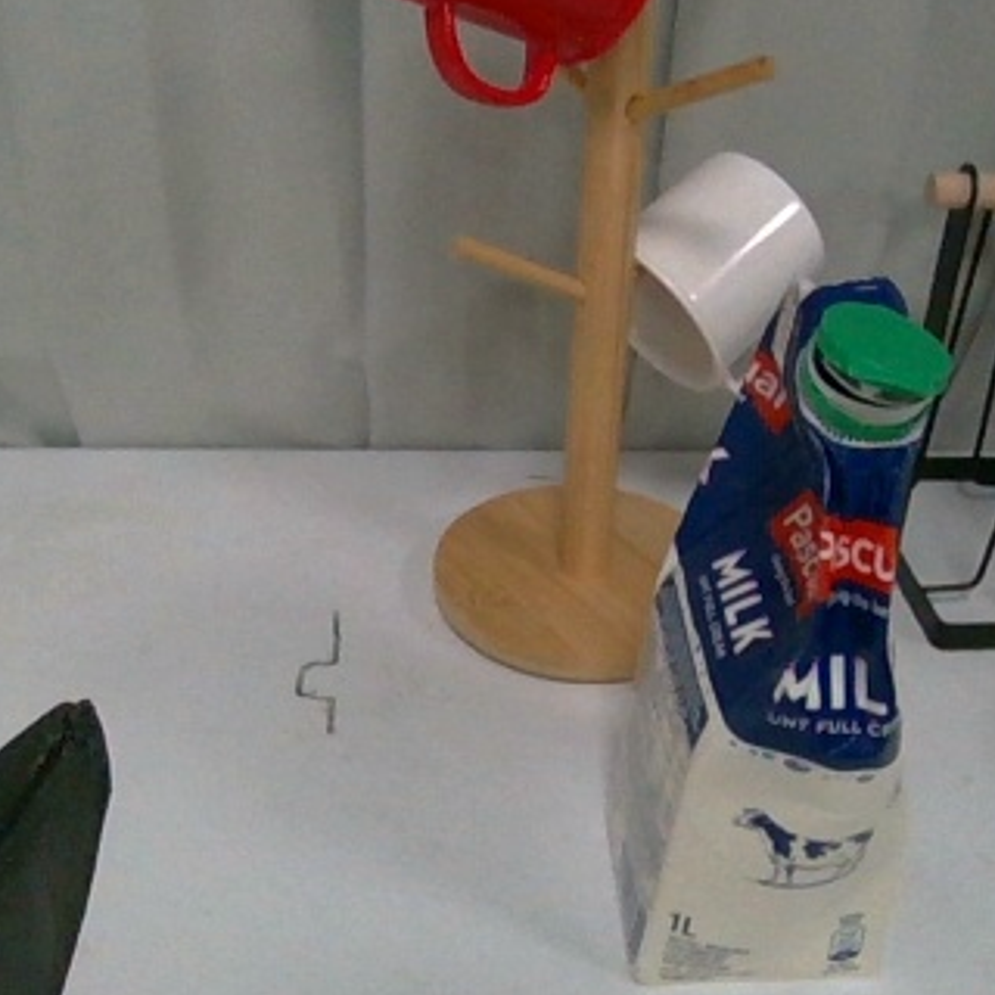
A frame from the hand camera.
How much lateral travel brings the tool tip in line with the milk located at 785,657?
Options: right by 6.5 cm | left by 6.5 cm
right by 6.5 cm
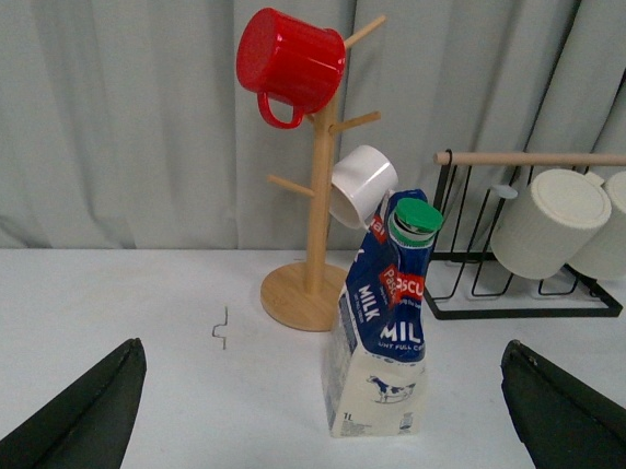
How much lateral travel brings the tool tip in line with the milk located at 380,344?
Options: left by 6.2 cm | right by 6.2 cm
right by 6.2 cm
